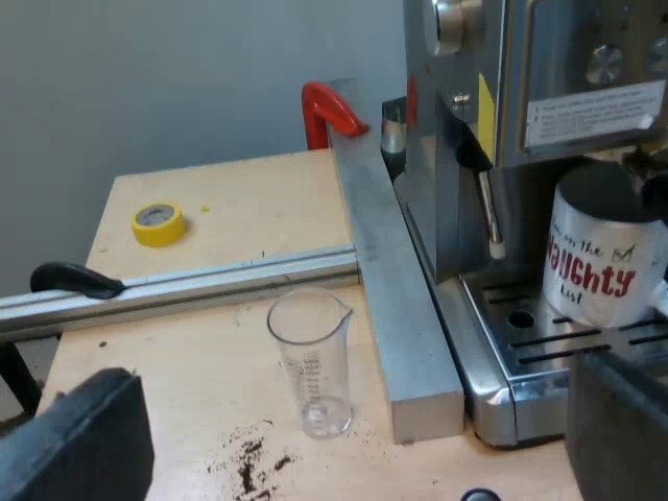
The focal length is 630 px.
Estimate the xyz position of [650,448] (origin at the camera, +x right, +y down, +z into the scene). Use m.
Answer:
(0.043, 0.025, 0.089)

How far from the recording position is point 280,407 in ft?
1.660

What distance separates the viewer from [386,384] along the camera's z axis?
1.486 ft

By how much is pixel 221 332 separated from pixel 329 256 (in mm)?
125

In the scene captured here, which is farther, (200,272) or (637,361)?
(200,272)

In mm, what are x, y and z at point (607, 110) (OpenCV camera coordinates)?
(132, -78, 317)

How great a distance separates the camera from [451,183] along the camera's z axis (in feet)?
1.553

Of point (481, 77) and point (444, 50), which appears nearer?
point (481, 77)

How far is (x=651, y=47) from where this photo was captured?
0.982ft

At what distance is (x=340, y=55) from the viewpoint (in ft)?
2.989

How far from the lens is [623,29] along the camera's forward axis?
0.292 metres

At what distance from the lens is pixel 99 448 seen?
100 mm

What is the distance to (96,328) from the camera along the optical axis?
0.602 meters

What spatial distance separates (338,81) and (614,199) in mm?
543

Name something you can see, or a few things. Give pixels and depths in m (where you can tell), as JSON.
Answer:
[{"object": "mug", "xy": [597, 261], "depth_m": 0.426}, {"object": "measuring glass", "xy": [309, 359]}, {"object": "drip tray", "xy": [522, 350], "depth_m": 0.452}, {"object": "espresso machine", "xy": [492, 94], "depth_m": 0.314}]

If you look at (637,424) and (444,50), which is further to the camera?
(444,50)

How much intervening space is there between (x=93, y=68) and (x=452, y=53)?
2.189 feet

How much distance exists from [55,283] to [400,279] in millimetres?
337
